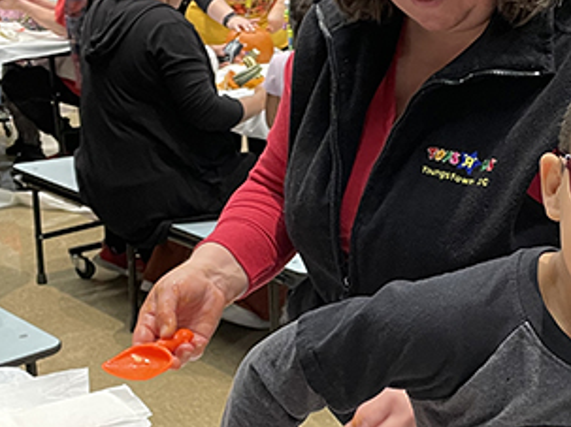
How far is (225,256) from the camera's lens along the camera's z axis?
5.31ft

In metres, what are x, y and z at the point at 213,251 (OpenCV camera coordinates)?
(-0.11, 0.06, 1.62)

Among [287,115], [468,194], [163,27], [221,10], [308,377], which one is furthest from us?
[221,10]

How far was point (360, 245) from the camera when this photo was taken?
4.62ft

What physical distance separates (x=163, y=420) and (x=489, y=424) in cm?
272

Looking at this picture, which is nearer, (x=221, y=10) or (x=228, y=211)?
(x=228, y=211)

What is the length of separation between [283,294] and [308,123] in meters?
2.66

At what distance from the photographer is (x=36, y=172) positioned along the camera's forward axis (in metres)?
4.86

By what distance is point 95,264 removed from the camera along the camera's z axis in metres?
5.15

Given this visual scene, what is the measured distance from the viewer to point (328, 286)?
4.97ft

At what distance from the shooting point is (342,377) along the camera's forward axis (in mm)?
1007

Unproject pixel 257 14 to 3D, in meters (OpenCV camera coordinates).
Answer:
(-0.15, -1.16, 6.10)

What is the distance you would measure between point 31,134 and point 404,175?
5.80 meters

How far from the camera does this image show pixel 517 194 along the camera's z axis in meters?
1.26

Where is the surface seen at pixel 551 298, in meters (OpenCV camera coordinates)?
(0.27, 0.09, 1.01)

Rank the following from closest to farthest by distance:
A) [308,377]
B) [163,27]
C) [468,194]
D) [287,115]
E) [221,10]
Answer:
[308,377]
[468,194]
[287,115]
[163,27]
[221,10]

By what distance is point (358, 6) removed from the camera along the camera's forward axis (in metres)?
1.49

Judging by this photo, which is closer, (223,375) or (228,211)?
(228,211)

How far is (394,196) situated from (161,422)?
241 centimetres

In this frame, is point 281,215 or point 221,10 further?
point 221,10

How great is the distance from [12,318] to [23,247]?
102 inches

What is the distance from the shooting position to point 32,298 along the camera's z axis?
4.84 metres

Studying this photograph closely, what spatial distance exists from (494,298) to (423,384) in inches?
4.5
